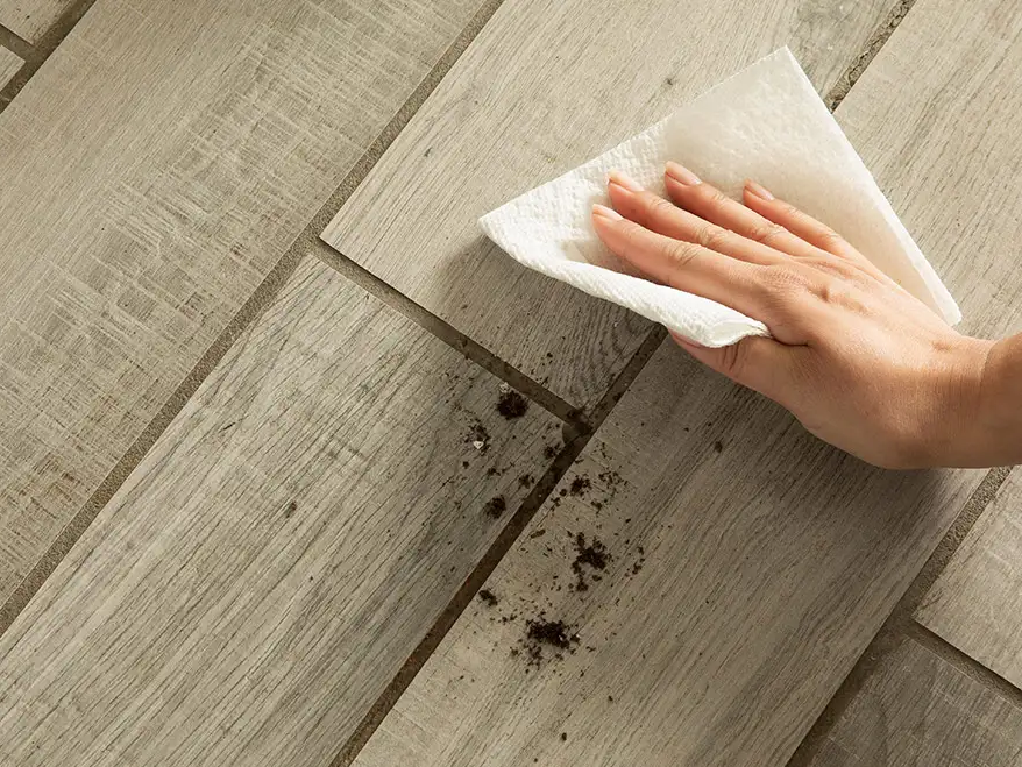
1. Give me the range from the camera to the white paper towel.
The white paper towel sits about 62.7cm away.
